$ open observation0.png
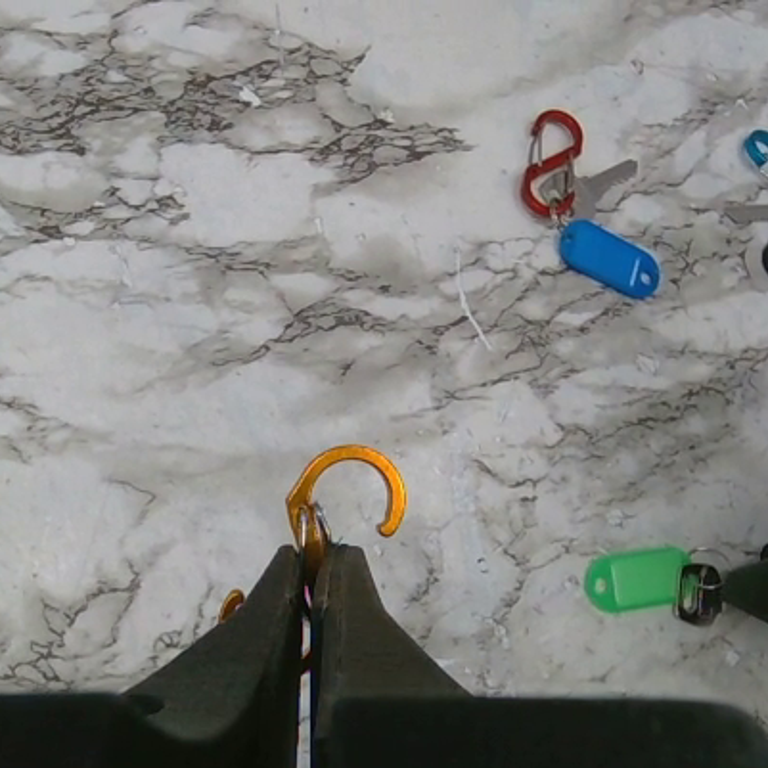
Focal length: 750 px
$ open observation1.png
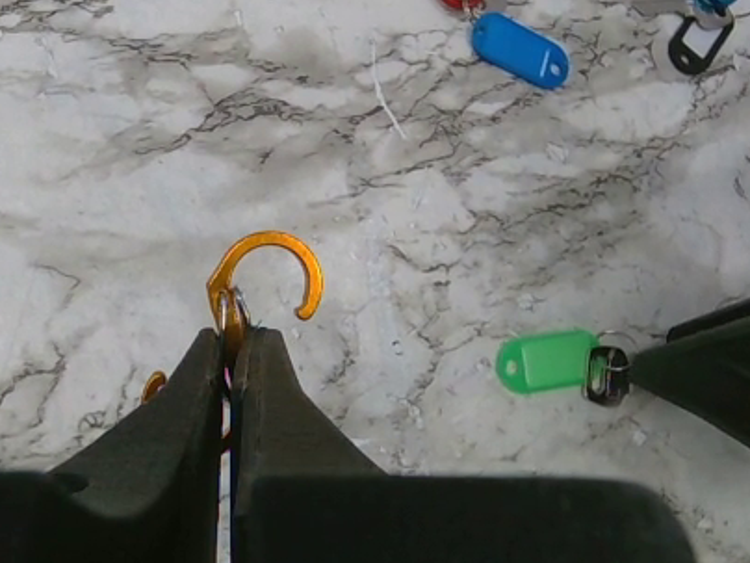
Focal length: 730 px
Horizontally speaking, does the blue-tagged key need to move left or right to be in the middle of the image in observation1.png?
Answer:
left
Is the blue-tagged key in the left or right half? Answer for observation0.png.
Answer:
right
